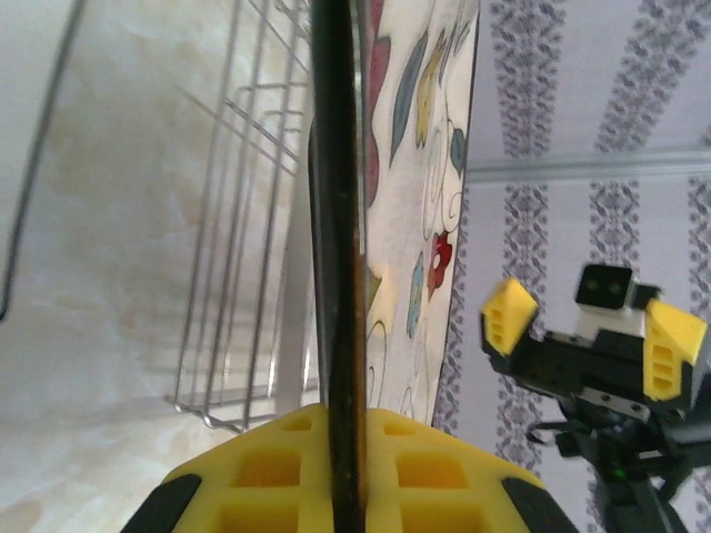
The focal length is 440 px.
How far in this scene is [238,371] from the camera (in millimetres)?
342

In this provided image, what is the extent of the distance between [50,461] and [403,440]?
8.27 inches

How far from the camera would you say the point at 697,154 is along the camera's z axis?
64.8 cm

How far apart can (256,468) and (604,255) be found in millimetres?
762

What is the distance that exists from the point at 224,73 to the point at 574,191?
2.076ft

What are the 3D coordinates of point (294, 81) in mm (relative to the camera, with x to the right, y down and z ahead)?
(-50, -176, 407)

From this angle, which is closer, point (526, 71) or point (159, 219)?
point (159, 219)

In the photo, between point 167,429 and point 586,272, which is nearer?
point 167,429

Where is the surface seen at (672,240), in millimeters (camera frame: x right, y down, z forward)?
(500, -46, 666)

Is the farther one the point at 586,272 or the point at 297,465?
the point at 586,272

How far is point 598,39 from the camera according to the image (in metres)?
0.456

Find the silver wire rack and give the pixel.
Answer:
(238, 222)

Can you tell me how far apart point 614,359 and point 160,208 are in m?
0.348

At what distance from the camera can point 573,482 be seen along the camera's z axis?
0.664m

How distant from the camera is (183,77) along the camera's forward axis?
27.9 centimetres

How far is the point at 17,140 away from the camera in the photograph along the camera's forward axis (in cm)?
18.9

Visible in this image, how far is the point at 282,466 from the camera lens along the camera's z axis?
72mm

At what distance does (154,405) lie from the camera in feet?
0.870
